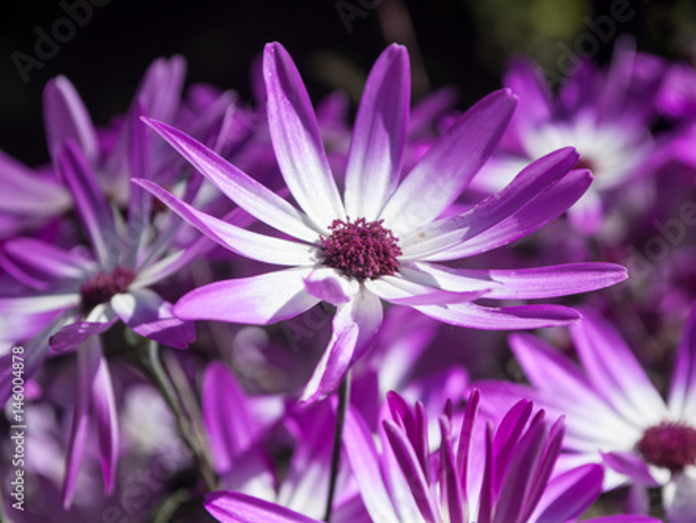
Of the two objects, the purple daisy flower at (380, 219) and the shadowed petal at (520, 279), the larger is the purple daisy flower.
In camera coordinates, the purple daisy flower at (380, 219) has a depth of 6.6 inches.
